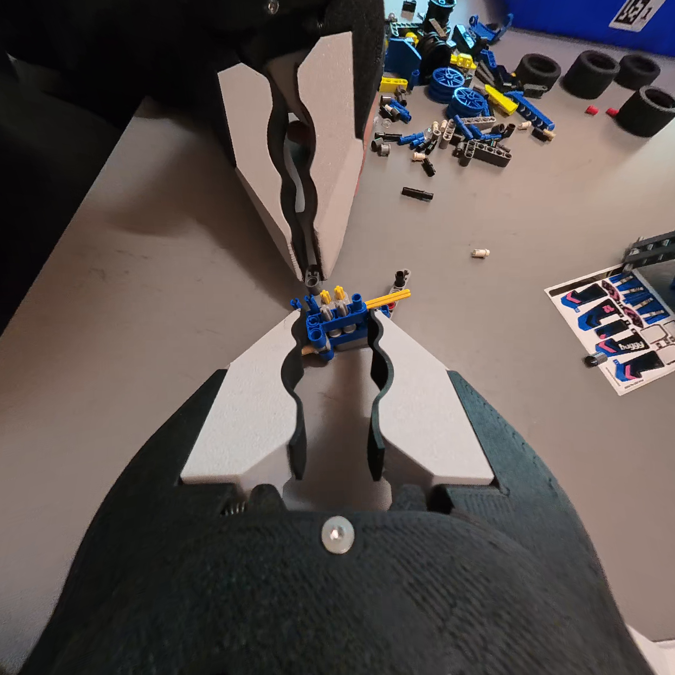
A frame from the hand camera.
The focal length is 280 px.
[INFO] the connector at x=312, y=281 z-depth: 151 mm.
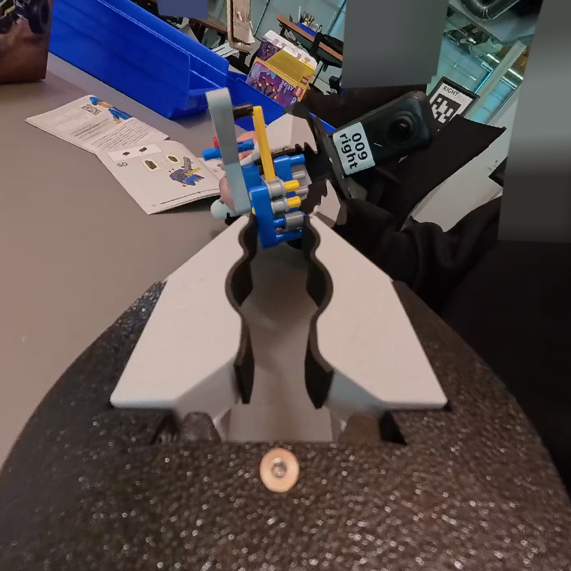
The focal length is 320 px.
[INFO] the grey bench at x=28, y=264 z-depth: 194 mm.
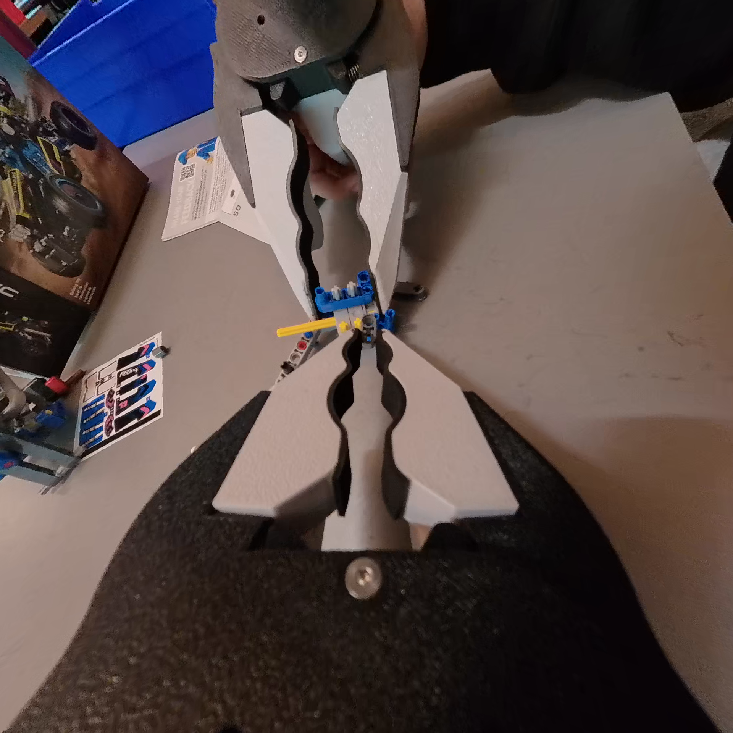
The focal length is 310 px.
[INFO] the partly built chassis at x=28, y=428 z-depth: 214 mm.
